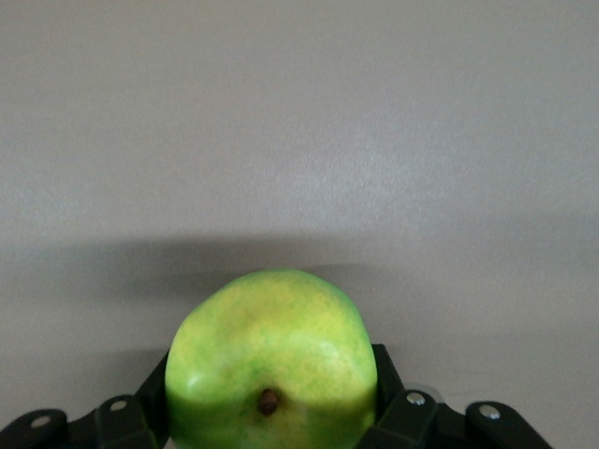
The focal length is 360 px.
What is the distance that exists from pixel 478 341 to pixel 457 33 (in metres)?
0.15

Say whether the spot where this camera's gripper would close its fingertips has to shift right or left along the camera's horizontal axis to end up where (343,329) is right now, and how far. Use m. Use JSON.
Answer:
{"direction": "right", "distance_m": 0.025}

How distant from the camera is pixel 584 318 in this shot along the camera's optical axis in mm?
178

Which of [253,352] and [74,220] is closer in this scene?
[253,352]

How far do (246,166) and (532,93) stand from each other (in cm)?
14.5

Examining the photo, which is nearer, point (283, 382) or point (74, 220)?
point (283, 382)

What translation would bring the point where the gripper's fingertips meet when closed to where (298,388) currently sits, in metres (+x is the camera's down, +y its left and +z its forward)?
(-0.008, -0.010, -0.050)

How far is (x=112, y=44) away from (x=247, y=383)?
6.67 inches

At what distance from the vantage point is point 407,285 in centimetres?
17.8

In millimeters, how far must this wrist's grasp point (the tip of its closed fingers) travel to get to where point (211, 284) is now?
47

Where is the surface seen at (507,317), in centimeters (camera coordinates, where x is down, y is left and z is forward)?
(4.5, -10.2, 17.8)

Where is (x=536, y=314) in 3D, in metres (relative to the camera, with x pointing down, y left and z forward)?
(0.044, -0.117, 0.178)

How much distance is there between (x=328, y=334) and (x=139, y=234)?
0.365ft

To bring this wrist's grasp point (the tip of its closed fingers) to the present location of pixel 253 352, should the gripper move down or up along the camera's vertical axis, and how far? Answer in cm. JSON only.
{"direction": "up", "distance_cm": 2.0}

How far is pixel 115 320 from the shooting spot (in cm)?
17.8

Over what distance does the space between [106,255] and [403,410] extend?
151 mm

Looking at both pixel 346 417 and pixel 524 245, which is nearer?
pixel 346 417

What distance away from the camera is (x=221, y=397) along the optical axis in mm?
112

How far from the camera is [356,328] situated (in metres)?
0.12

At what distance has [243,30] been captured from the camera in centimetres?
17.6

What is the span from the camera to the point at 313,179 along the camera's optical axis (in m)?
0.18

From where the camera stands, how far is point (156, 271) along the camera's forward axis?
0.18 metres

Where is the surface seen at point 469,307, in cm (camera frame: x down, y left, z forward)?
(4.0, -8.3, 17.8)

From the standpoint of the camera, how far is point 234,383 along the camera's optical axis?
4.43 inches

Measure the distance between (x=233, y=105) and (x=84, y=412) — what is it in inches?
6.66
